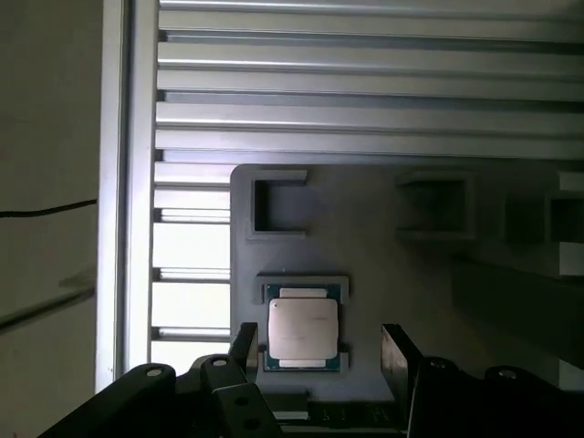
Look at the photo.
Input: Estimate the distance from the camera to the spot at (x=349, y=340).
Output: 235 millimeters
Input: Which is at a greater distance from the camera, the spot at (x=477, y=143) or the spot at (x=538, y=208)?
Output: The spot at (x=477, y=143)
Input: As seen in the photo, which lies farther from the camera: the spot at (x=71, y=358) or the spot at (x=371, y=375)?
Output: The spot at (x=71, y=358)
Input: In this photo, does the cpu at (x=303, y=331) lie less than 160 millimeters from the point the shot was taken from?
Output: No
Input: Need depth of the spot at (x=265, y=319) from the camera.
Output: 230 millimeters
